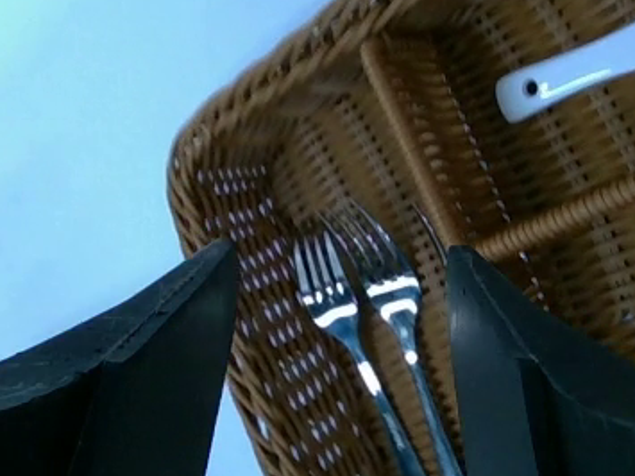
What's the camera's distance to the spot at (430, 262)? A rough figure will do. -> Approx. 31 centimetres.
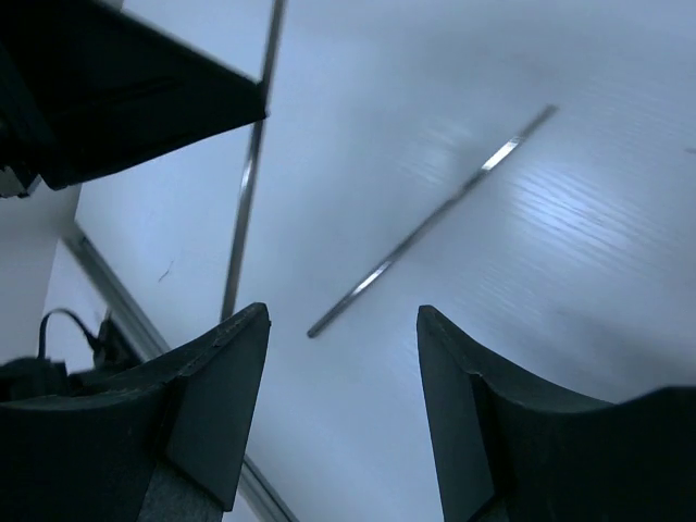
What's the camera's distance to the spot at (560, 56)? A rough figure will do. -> Approx. 23 centimetres.
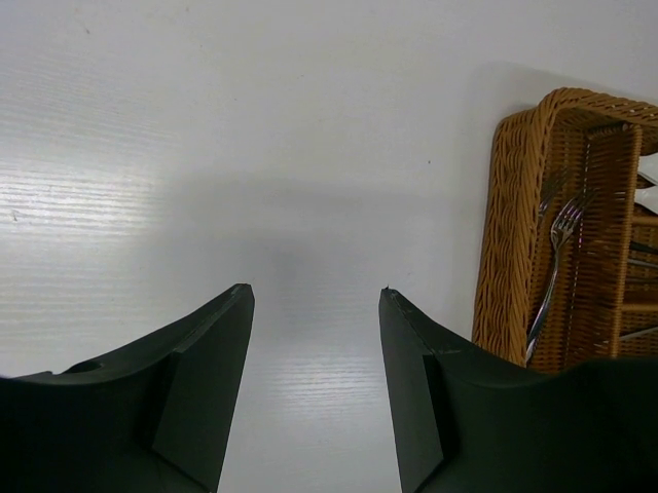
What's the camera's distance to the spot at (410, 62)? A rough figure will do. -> Approx. 34 centimetres.
